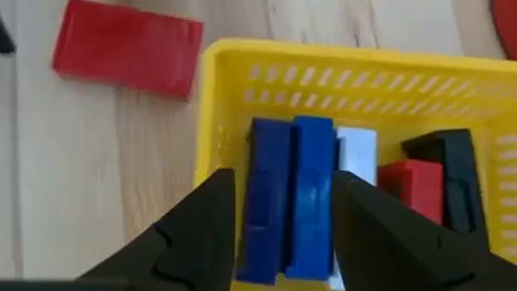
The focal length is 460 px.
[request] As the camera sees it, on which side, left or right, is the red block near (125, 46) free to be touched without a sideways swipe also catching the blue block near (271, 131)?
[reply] left
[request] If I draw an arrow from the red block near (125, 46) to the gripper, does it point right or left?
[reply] right
